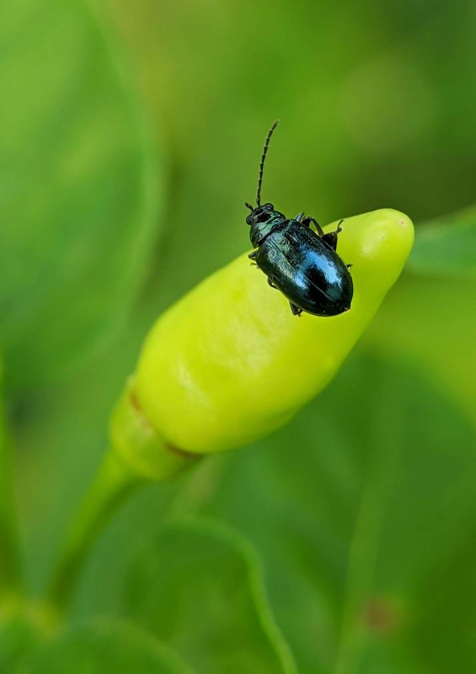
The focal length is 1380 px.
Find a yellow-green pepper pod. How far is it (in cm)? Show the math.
Pixel: (258, 344)
Endpoints: (149, 421), (413, 233)
Size in pixels = sqrt((413 - 149)^2 + (421 - 233)^2) = 324 px
True size: about 1.6 cm
Distance = focal length * true size / size in pixels = 1380 * 1.6 / 324 = 6.8 cm
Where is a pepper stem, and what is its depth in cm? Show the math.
Pixel: (113, 489)
Endpoints: (48, 607), (149, 425)
Size in pixels = sqrt((149 - 48)^2 + (607 - 425)^2) = 208 px
True size: about 1.2 cm
Distance = focal length * true size / size in pixels = 1380 * 1.2 / 208 = 8.0 cm
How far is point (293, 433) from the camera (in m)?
0.099
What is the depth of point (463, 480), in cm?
9.7
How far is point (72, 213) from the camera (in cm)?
9.4
